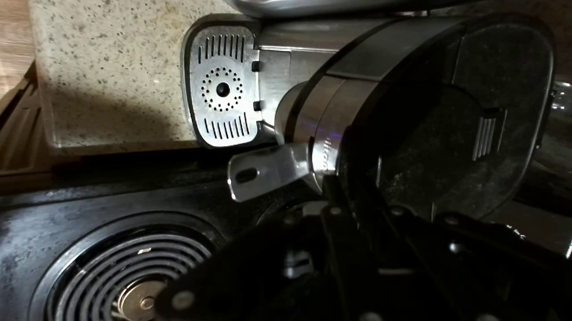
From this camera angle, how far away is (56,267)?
1.129 feet

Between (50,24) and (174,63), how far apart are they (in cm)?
12.5

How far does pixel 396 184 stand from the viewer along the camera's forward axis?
19.1cm

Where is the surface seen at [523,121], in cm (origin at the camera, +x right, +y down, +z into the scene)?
(16.9, -2.9, 23.6)

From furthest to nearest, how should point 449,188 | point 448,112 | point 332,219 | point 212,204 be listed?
point 212,204 > point 449,188 > point 448,112 > point 332,219

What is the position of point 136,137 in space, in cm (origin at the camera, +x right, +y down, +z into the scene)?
(-18.7, -3.0, 40.3)

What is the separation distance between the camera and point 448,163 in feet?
0.68

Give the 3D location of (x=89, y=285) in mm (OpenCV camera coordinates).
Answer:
(-222, 139, 367)

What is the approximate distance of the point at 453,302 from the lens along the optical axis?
0.244 feet

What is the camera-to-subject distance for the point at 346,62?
0.20 metres

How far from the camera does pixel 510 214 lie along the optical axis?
0.41 m

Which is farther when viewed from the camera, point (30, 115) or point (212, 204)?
point (30, 115)

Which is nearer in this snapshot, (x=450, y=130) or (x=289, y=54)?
(x=450, y=130)

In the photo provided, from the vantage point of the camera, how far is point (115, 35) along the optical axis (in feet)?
1.19

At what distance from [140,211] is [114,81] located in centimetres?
15.1

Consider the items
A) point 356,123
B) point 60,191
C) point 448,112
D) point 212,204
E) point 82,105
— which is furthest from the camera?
point 212,204

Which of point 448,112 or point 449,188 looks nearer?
point 448,112

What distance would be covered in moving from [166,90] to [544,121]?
1.260 ft

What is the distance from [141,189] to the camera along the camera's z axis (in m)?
0.37

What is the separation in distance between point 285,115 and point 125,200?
0.24m

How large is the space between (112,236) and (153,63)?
8.12 inches

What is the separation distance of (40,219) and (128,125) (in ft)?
0.44

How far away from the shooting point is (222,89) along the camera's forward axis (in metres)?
0.45
